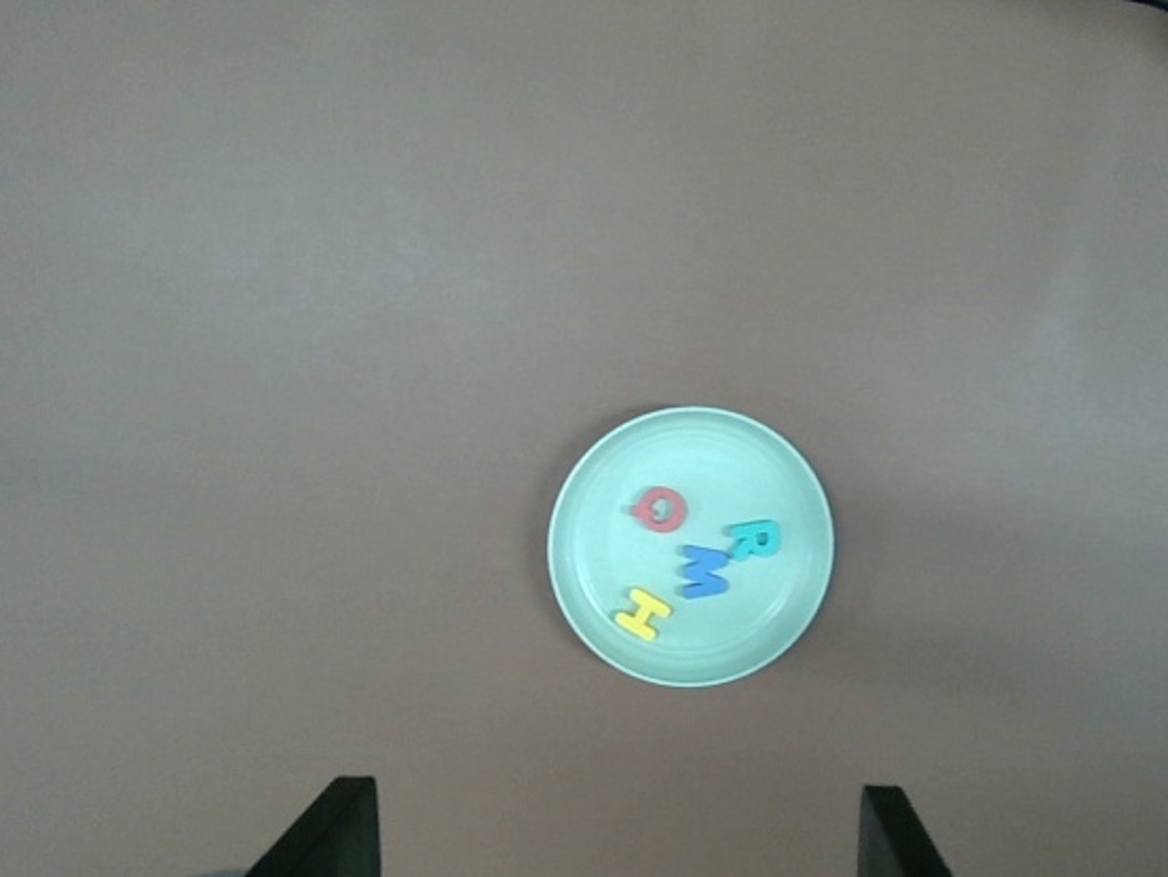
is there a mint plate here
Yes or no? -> Yes
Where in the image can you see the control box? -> Not in frame
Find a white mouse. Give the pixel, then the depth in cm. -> Can't see any white mouse
